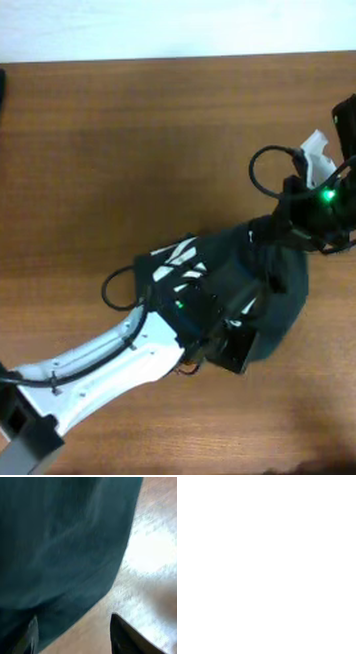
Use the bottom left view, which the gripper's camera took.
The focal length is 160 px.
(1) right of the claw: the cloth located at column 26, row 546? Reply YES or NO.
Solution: NO
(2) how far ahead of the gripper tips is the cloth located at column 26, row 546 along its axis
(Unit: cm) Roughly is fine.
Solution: 4
